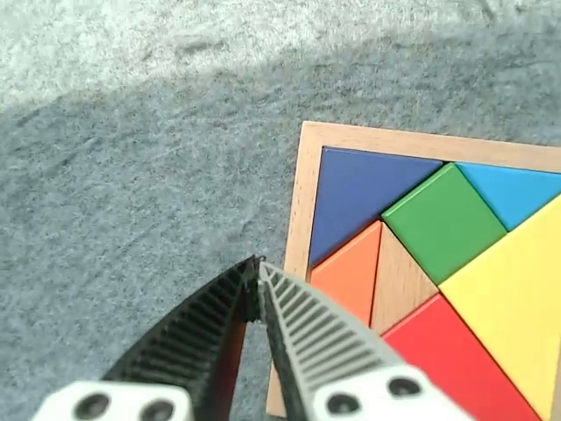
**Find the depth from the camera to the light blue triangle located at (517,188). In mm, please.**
154 mm

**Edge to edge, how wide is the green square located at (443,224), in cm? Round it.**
3 cm

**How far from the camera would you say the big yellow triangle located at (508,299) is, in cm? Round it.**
15 cm

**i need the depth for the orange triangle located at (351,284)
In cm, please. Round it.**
16 cm

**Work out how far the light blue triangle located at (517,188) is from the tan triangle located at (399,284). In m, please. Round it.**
0.06 m

